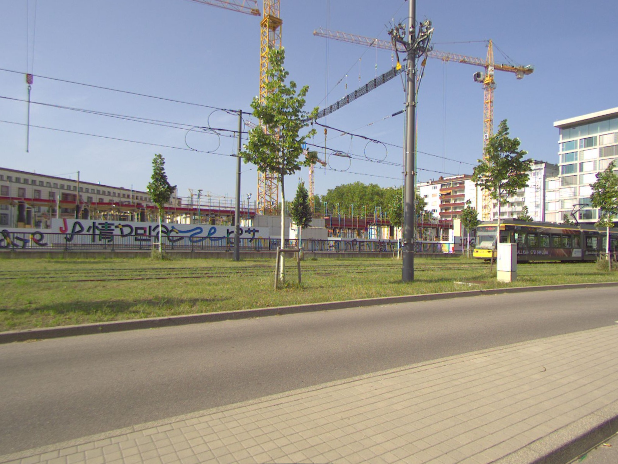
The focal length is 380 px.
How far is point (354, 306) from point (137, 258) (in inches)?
663

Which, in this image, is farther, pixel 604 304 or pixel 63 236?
pixel 63 236

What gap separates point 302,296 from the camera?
8.52 m

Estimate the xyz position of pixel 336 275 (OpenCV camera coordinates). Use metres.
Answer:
(1.09, 1.69, 15.33)

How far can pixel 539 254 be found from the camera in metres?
32.5

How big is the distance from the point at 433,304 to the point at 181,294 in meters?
5.58

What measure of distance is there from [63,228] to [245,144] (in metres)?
28.7

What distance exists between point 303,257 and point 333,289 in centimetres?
1920

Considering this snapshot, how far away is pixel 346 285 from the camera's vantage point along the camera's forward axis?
10731 millimetres

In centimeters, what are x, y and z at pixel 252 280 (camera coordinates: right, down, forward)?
(-181, 147, 1195)

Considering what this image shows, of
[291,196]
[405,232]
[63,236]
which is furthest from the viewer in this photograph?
[63,236]

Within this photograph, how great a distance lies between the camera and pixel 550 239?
3338 centimetres

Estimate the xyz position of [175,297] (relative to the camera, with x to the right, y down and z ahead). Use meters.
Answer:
(-2.84, 1.34, 7.96)

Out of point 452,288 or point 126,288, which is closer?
point 126,288

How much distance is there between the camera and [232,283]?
11.4 meters

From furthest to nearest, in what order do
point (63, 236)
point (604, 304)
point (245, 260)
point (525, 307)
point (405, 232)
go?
point (63, 236), point (245, 260), point (405, 232), point (604, 304), point (525, 307)

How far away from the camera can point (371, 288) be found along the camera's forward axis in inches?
400

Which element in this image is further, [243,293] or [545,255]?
[545,255]

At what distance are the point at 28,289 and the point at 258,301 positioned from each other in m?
5.94

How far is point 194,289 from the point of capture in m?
9.46

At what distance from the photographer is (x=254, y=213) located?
48400 mm

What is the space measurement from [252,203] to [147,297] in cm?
4044

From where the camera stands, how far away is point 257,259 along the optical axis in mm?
24723
